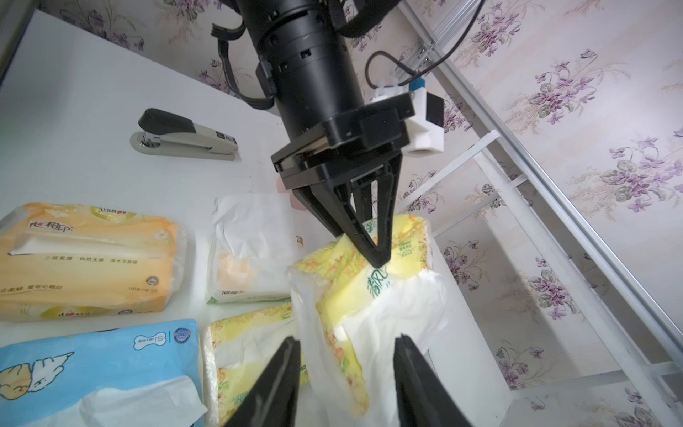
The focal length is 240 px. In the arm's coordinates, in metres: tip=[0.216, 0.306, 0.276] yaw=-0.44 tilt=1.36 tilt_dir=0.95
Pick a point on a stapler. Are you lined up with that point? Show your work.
Stapler: at (185, 136)
Spot straight below the gripper: (195, 418)
Offset right in the image ≈ -0.148 m
Offset up in the image ≈ 0.316 m
Image right, in the arm's axes = (cos(yaw), sin(yaw)) = (cos(-0.44), sin(-0.44)) = (0.905, -0.426)
Image up, in the arm's axes = (-sin(yaw), cos(yaw)) = (0.426, 0.905)
Move = offset right × image right + offset up × image up = -0.148 × (0.905, -0.426) + 0.316 × (0.426, 0.905) = (0.001, 0.349) m
Target = tip + move = (0.216, 0.306) + (0.001, 0.349) = (0.217, 0.655) m
Length of the move = √(0.001² + 0.349²) = 0.349 m
Lined up (within 0.02 m)? 0.349 ≥ 0.02, so no
